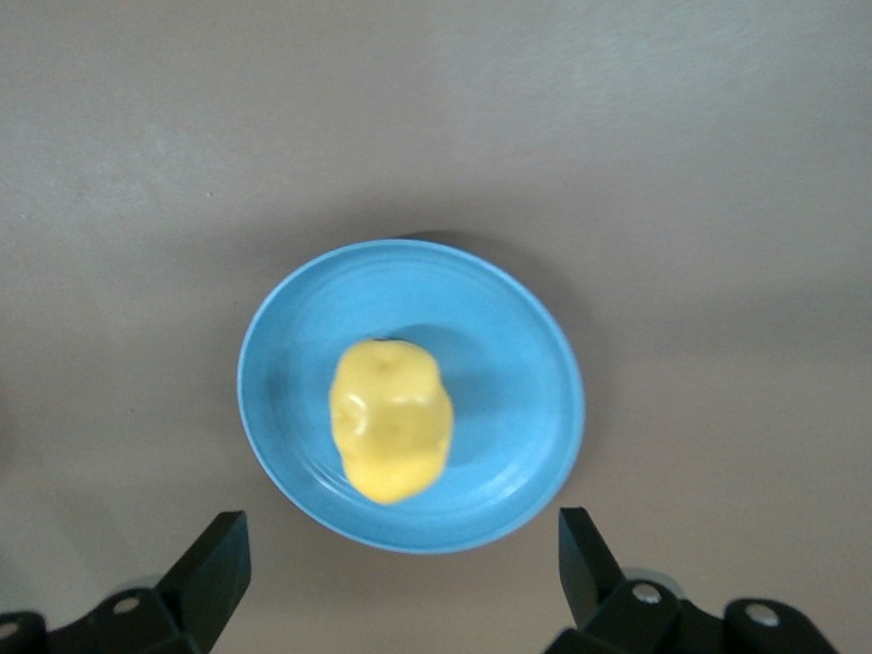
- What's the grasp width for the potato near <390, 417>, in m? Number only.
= 0.066
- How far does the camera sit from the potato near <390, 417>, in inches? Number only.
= 10.8
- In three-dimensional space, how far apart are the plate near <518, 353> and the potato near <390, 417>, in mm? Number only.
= 79
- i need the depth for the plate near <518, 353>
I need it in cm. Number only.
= 29.5
